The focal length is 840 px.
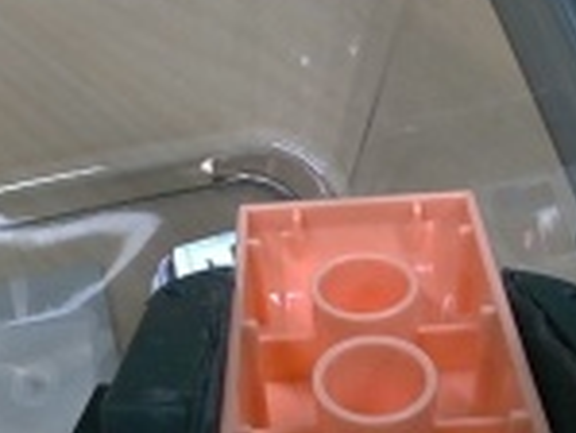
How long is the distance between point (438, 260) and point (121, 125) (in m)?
0.172

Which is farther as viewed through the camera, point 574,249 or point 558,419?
point 574,249

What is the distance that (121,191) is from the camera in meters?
0.258

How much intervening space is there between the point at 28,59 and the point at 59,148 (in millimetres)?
36

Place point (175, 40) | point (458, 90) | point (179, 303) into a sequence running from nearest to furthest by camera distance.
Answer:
point (179, 303) < point (458, 90) < point (175, 40)

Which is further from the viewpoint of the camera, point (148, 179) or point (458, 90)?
point (148, 179)

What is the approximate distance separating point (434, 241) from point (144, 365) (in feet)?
0.170

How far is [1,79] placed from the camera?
0.276 metres

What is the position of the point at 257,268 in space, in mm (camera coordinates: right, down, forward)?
(-4, 7, 113)

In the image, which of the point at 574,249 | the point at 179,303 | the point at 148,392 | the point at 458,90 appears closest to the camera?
the point at 148,392

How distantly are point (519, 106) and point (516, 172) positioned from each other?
0.041 ft

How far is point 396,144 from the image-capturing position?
217 millimetres

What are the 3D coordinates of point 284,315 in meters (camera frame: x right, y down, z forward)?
(-0.001, 0.013, 0.112)

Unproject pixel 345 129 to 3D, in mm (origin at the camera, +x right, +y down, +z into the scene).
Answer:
(17, -25, 248)

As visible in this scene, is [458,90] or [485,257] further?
[458,90]

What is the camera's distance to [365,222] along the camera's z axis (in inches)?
4.68

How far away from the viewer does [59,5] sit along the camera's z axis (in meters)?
0.290

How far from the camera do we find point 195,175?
0.261m

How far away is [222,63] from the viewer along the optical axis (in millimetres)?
281

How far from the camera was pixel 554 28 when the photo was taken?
141 millimetres

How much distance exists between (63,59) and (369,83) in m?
0.112

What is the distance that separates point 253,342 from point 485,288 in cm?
2.8

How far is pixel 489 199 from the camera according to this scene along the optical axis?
0.171 metres
